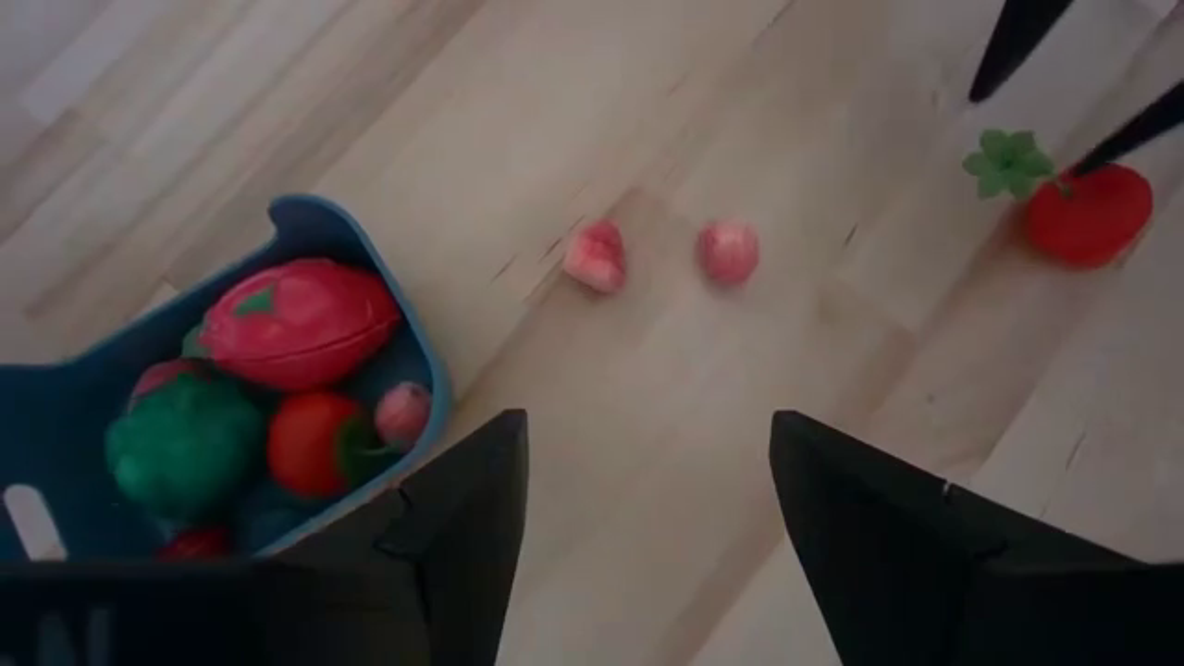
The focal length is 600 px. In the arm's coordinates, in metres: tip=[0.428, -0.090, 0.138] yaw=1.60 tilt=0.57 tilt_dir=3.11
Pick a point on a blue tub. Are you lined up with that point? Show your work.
Blue tub: at (296, 241)
Where the gripper would land: (609, 458)
Error right in the image ≈ -0.116 m
Error up in the image ≈ 0.076 m
Image right, in the arm's axes = (cos(yaw), sin(yaw)) = (cos(1.60), sin(1.60)) = (-0.029, 1.000)
Image up, in the arm's axes = (-sin(yaw), cos(yaw)) = (-1.000, -0.029)
Move = error right * image right + error up * image up = -0.116 * (-0.029, 1.000) + 0.076 * (-1.000, -0.029) = (-0.073, -0.118) m
Goal = tip + move = (0.428, -0.090) + (-0.073, -0.118) = (0.355, -0.208) m
Length of the move = sqrt((-0.073)^2 + (-0.118)^2) = 0.139 m
Lined up (within 0.02 m)? 0.139 >= 0.02, so no
